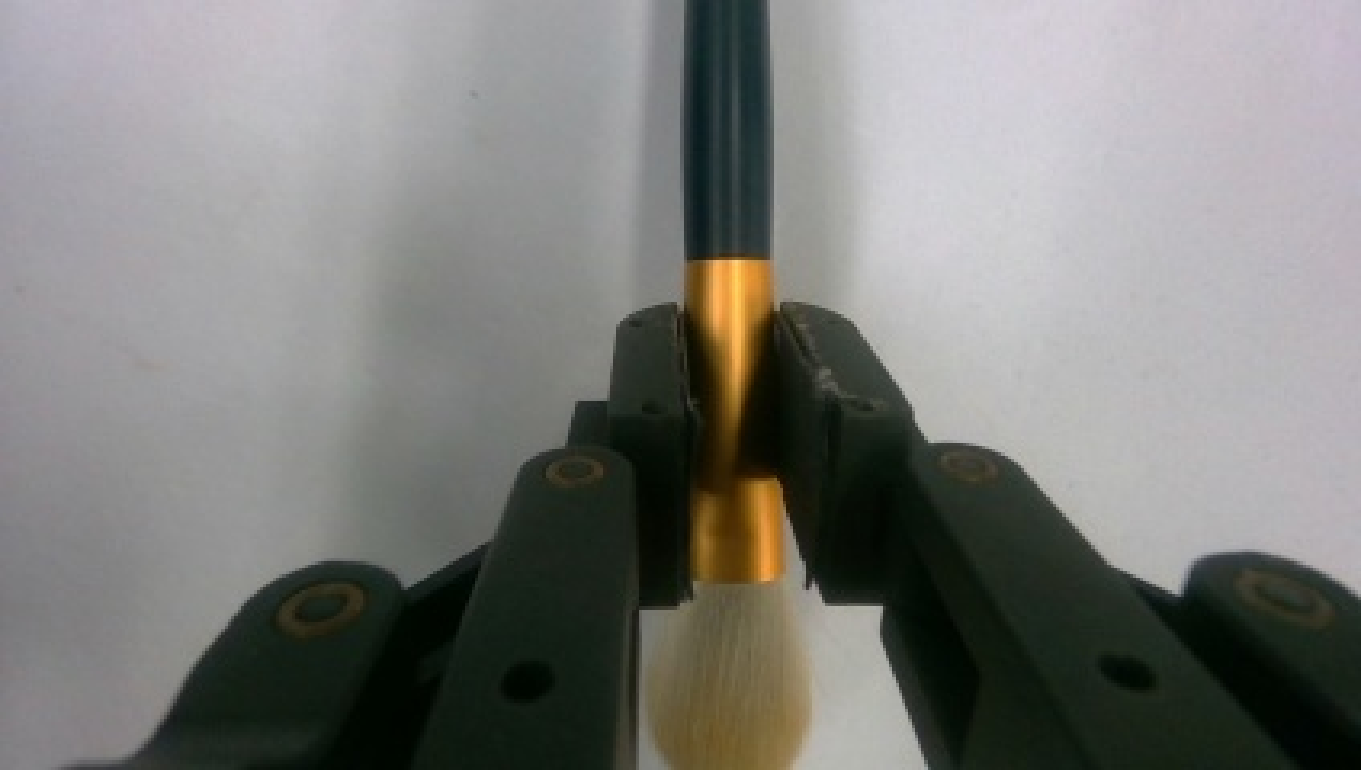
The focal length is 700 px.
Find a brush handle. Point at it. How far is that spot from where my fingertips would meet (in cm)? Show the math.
Where the fingertips would meet: at (734, 425), depth ≈ 11.2 cm
Brush handle: at (743, 40), depth ≈ 8.8 cm
Ahead = object depth - fingertip depth = 8.8 - 11.2 = -2.4 cm
Right of the fingertips ≈ -0.1 cm
Down from the fingertips ≈ -5.0 cm
Straight-line distance = √(ahead² + right² + down²) = √((-2.4)² + (-0.1)² + (-5.0)²) = 5.5 cm
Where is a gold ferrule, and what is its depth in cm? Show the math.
Pixel: (730, 287)
Edges: (729, 258), (737, 582)
Size in pixels = √((737 - 729)² + (582 - 258)²) = 324 px
Real size ≈ 4.3 cm
Distance = focal length · real size / size in pixels = 700 · 4.3 / 324 = 9.3 cm
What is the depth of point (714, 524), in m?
0.094
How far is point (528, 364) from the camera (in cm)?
12.8
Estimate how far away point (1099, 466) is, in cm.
13.1
